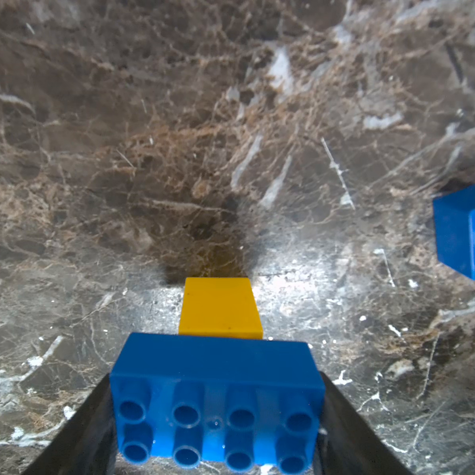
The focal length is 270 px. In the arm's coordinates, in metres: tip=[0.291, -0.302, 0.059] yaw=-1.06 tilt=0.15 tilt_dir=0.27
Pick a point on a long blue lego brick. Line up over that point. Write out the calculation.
Long blue lego brick: pixel (217, 406)
Where the gripper would land: (213, 388)
Offset right in the picture ≈ 0.000 m
Offset up in the picture ≈ 0.008 m (measured in the arm's xy plane; from this camera angle, the point appears below the landing spot)
Picture right, in the arm's axes = (cos(yaw), sin(yaw)) = (cos(-1.06), sin(-1.06)) = (0.489, -0.872)
Picture up, in the arm's axes = (-sin(yaw), cos(yaw)) = (0.872, 0.489)
Move = offset right · picture right + offset up · picture up = 0.000 · (0.489, -0.872) + 0.008 · (0.872, 0.489) = (0.007, 0.004) m
Goal = tip + move = (0.291, -0.302) + (0.007, 0.004) = (0.298, -0.298) m
Distance to move = √(0.007² + 0.004²) = 0.008 m
Lined up before moving (within 0.02 m)? 0.008 < 0.02, so yes
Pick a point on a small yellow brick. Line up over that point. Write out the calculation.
Small yellow brick: pixel (221, 309)
Where the gripper would land: (213, 388)
Offset right in the picture ≈ 0.004 m
Offset up in the picture ≈ 0.019 m
Picture right, in the arm's axes = (cos(yaw), sin(yaw)) = (cos(-1.06), sin(-1.06)) = (0.489, -0.872)
Picture up, in the arm's axes = (-sin(yaw), cos(yaw)) = (0.872, 0.489)
Move = offset right · picture right + offset up · picture up = 0.004 · (0.489, -0.872) + 0.019 · (0.872, 0.489) = (0.019, 0.006) m
Goal = tip + move = (0.291, -0.302) + (0.019, 0.006) = (0.310, -0.296) m
Distance to move = √(0.019² + 0.006²) = 0.01992 m
Lined up before moving (within 0.02 m)? 0.01992 < 0.02, so yes
